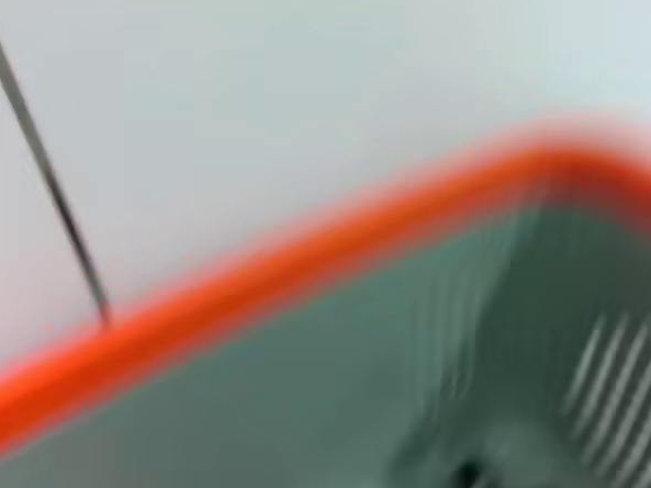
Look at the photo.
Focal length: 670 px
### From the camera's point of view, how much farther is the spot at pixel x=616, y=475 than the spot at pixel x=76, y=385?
4.5 in.

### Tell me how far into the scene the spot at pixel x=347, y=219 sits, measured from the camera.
10.6 in.

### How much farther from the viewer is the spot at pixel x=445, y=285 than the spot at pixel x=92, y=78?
4.5 in.

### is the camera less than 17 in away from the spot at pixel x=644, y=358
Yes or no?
Yes.

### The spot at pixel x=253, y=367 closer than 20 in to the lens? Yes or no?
Yes.

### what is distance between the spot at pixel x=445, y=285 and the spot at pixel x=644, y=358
4.0 in.

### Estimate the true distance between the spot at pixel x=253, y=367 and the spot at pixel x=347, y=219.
3.0 in.

